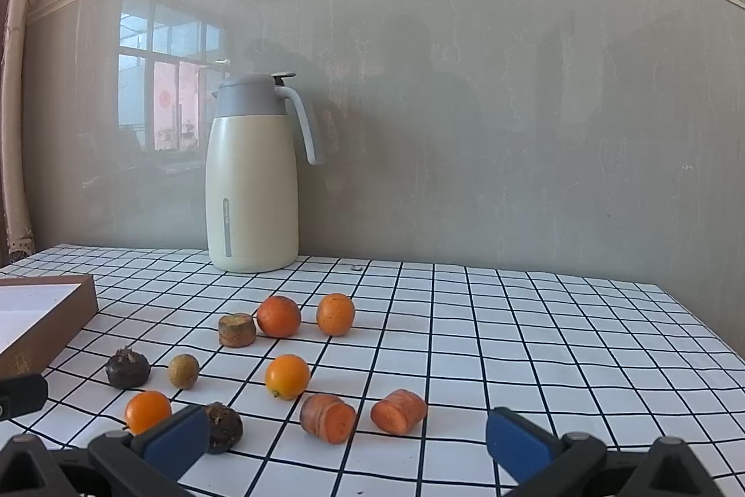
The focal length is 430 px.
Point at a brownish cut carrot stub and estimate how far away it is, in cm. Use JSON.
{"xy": [399, 411], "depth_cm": 26.5}
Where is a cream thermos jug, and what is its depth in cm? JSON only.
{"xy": [253, 210], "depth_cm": 54.5}
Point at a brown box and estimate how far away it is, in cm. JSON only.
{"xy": [4, 326], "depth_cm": 39.0}
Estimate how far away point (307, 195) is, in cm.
64.5
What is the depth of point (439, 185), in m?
0.603
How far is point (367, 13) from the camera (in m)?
0.527
